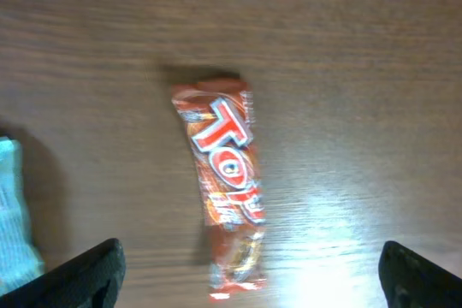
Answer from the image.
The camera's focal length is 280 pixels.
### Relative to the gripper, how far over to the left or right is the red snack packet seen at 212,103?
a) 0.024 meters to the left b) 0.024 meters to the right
a) 0.024 meters to the left

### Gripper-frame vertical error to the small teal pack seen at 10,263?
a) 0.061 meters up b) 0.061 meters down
b) 0.061 meters down

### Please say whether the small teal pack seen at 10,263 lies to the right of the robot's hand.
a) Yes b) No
b) No

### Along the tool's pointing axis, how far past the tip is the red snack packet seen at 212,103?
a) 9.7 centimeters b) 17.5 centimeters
a) 9.7 centimeters

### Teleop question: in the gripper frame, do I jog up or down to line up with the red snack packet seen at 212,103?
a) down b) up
b) up

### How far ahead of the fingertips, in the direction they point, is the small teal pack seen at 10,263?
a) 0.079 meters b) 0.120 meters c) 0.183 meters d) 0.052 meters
d) 0.052 meters

